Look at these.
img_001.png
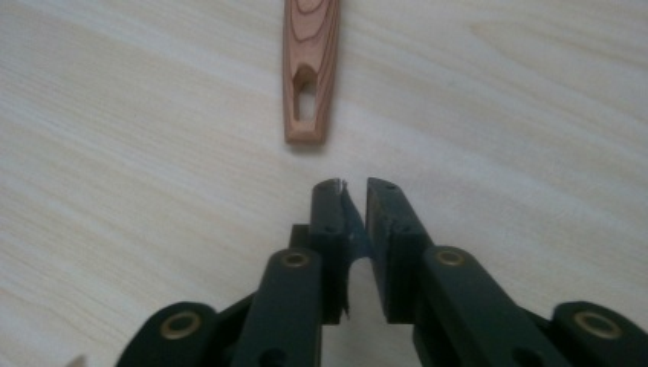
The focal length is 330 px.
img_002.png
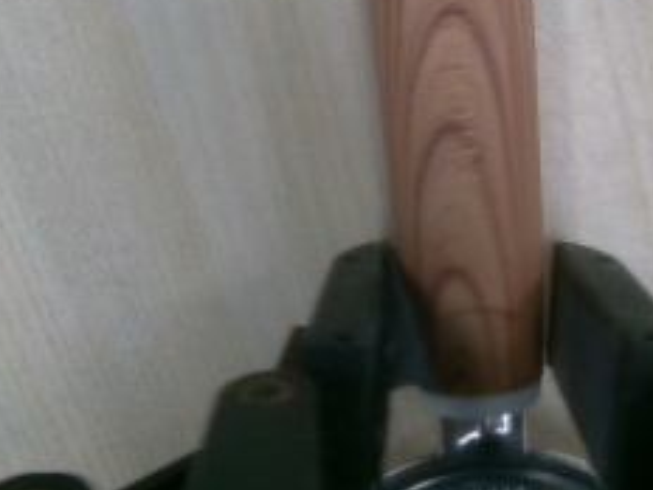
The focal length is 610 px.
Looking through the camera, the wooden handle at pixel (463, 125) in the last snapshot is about 3.1 inches away.
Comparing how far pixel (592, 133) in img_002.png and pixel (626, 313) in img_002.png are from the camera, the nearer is pixel (626, 313) in img_002.png.
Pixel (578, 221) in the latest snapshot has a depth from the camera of 4.3 inches.
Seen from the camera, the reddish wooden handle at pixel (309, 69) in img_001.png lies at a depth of 5.4 inches.
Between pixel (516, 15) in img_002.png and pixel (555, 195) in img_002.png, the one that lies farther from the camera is pixel (555, 195) in img_002.png.
